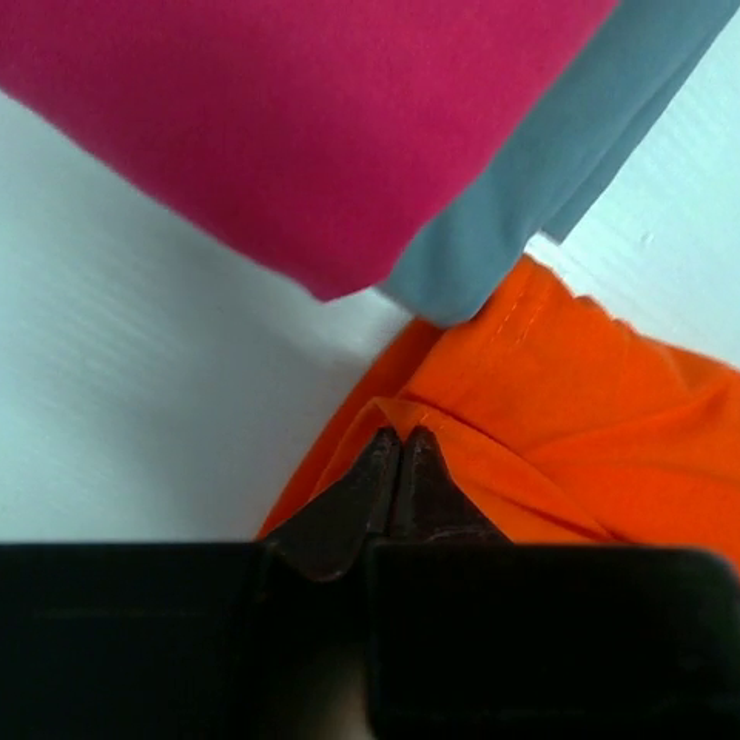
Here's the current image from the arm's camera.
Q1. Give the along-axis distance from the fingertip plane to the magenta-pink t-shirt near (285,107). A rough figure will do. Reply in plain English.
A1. Something like 2 cm.

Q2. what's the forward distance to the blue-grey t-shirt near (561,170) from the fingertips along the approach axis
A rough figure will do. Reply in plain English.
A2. Around 4 cm to go.

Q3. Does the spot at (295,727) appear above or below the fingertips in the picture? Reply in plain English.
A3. In the picture, the spot at (295,727) is below the fingertips.

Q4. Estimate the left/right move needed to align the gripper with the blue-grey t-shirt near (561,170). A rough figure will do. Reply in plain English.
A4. Around 4 cm right.

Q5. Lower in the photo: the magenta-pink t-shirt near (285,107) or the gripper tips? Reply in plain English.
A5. In the photo, the gripper tips appear lower than the magenta-pink t-shirt near (285,107).

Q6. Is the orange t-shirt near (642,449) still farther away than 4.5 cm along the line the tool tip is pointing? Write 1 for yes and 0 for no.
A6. 0

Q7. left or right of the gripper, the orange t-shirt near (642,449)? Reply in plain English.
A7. Easy: right.

